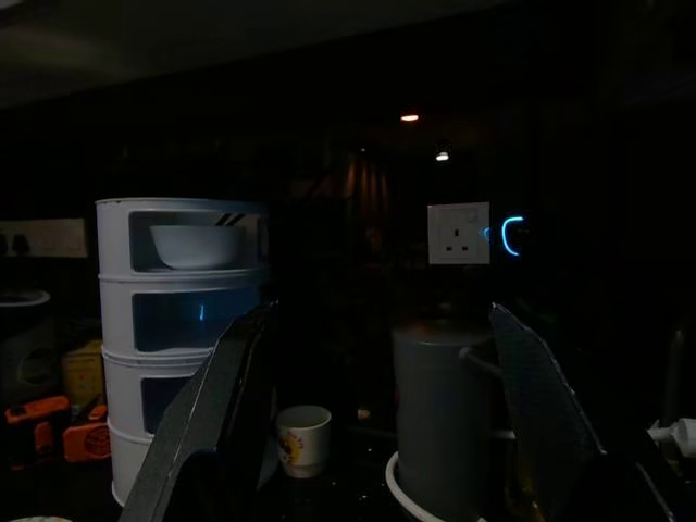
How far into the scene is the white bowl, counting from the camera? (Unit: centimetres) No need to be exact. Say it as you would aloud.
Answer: fifty-six centimetres
